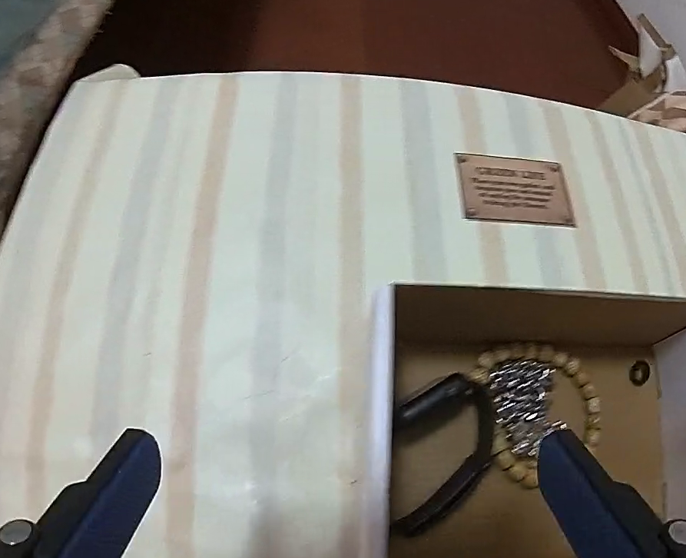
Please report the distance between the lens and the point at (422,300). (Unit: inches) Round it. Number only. 7
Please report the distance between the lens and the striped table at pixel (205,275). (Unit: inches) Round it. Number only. 10
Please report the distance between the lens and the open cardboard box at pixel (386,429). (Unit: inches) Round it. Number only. 6
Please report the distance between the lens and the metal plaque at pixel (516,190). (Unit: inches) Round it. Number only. 11
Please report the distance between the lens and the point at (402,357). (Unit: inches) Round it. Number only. 9
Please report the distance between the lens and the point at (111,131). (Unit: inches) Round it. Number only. 11
